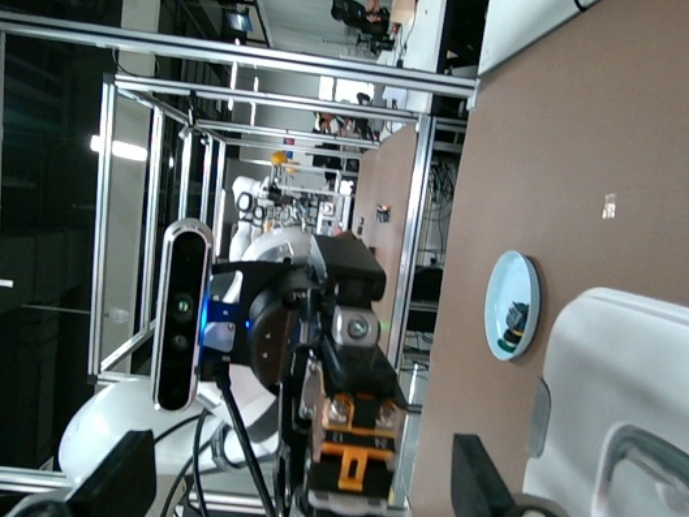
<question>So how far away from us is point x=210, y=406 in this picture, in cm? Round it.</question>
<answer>about 47 centimetres</answer>
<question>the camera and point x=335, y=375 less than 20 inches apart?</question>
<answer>yes</answer>
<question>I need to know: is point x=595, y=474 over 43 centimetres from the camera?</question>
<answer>no</answer>
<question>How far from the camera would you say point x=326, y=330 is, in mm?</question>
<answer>about 264 millimetres</answer>
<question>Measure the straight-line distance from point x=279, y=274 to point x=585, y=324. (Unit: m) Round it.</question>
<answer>about 0.22 metres</answer>
